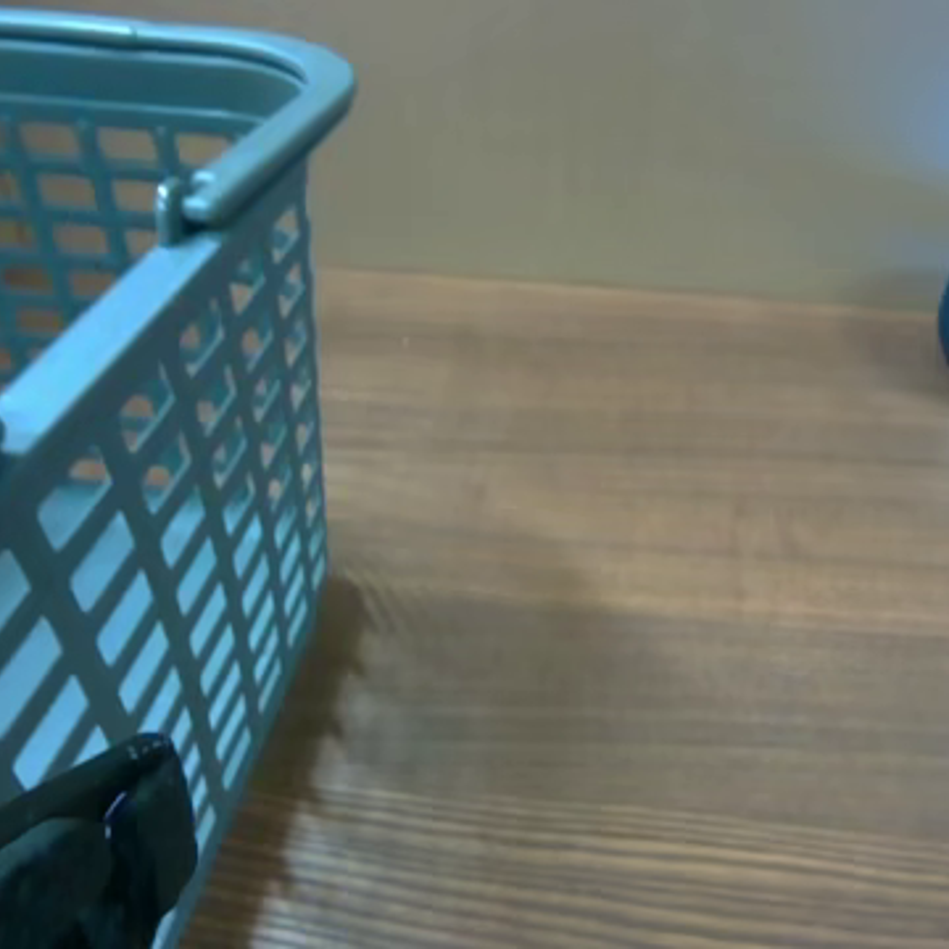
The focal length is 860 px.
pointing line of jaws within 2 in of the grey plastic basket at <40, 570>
no

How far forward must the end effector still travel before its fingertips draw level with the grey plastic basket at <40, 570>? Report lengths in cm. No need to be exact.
9 cm from the fingertips.

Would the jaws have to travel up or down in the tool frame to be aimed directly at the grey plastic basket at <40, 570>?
Shift down.

